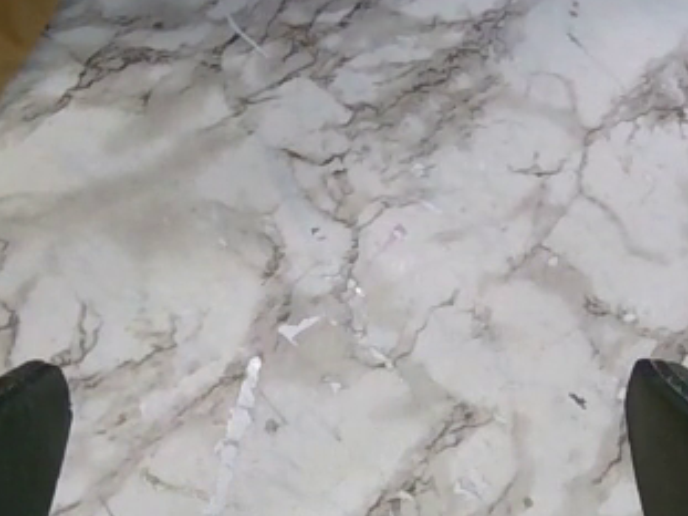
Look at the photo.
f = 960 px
What is the Euclidean distance between the surface at <558, 198> and the surface at <434, 202>, in cm? About 7 centimetres.
Of the surface at <60, 156> and the surface at <558, 198>, is the latter farther from the camera? Yes or no? Yes
Looking at this photo, what's the depth of the surface at <69, 271>, in cm? I'd estimate 35 centimetres.
What's the distance from my viewpoint to the surface at <664, 382>, in cm? About 13 centimetres.
